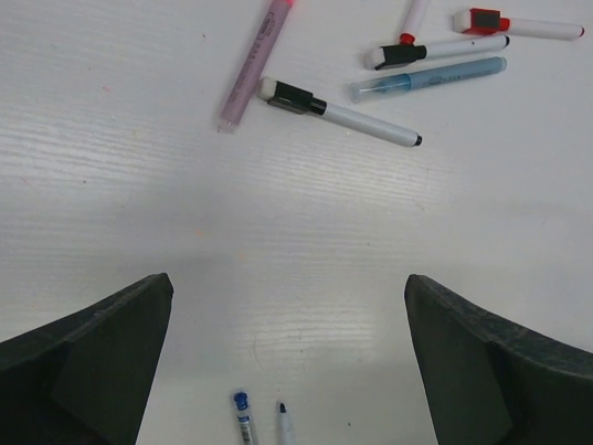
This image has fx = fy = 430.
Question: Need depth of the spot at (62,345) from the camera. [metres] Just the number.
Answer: 0.086

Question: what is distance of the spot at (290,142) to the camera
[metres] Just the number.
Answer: 0.264

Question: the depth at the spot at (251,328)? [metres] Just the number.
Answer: 0.264

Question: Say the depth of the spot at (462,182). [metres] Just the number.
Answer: 0.303

